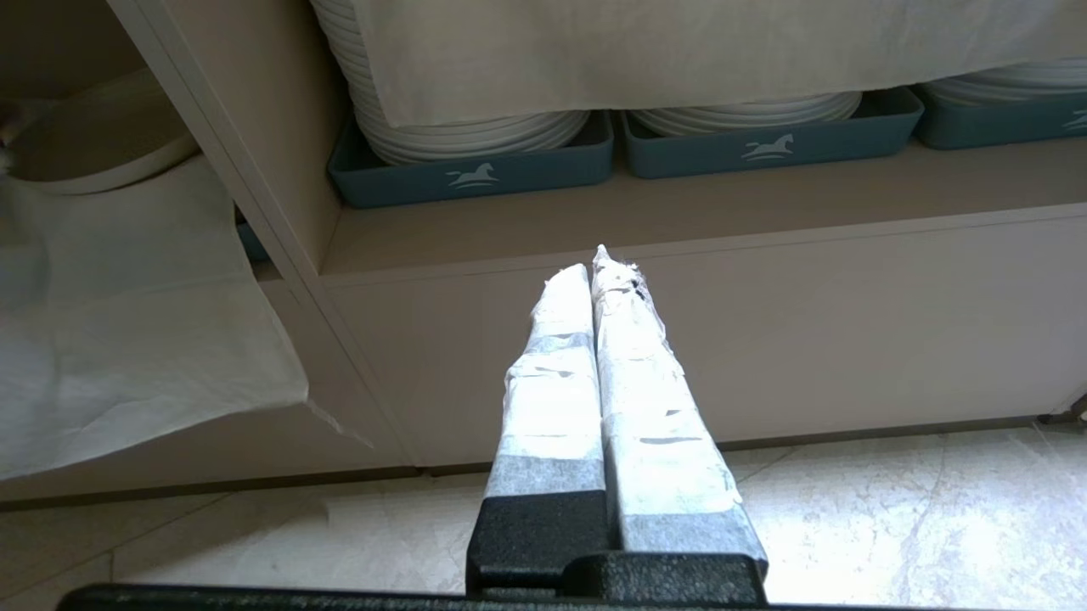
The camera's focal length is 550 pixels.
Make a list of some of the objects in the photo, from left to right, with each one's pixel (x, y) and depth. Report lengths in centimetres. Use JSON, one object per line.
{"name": "round beige tray", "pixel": [123, 131], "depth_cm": 50.9}
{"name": "white cloth", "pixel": [135, 314], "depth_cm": 45.7}
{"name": "blue plastic tray", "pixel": [254, 249], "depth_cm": 46.5}
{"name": "blue plastic tray", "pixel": [362, 178], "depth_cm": 49.5}
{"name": "beige cloth", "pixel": [432, 62], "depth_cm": 42.4}
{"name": "stack of white plates", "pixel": [532, 137], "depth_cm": 48.9}
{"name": "stack of white plates", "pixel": [678, 121], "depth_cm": 48.2}
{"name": "blue plastic tray", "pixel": [884, 121], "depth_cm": 47.7}
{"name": "blue plastic tray", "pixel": [943, 126], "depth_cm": 48.7}
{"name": "stack of white plates", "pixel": [1034, 80], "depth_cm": 45.6}

